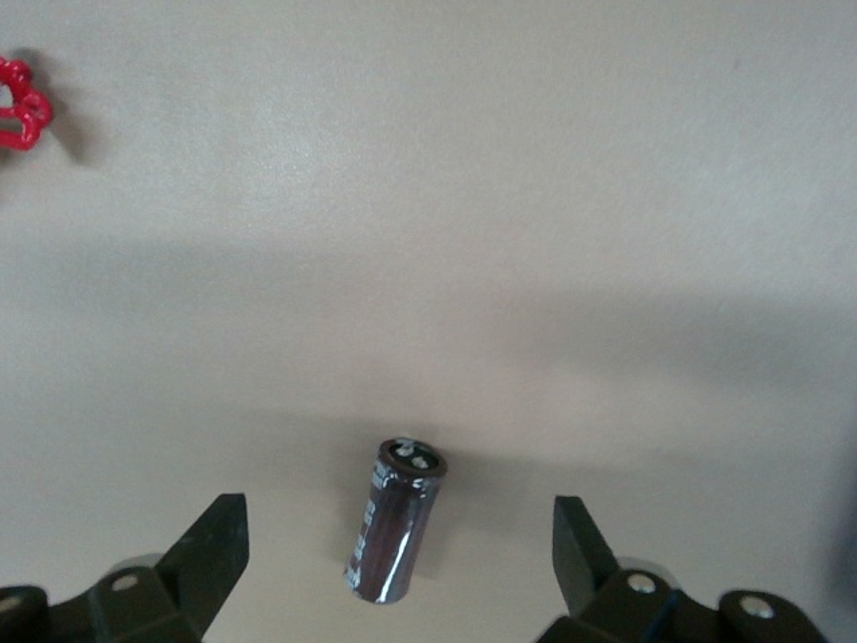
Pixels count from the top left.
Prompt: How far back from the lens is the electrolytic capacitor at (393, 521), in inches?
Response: approximately 8.0 in

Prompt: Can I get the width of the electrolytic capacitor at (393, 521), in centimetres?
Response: approximately 2.5 cm

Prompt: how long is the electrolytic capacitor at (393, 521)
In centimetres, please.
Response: approximately 6.6 cm

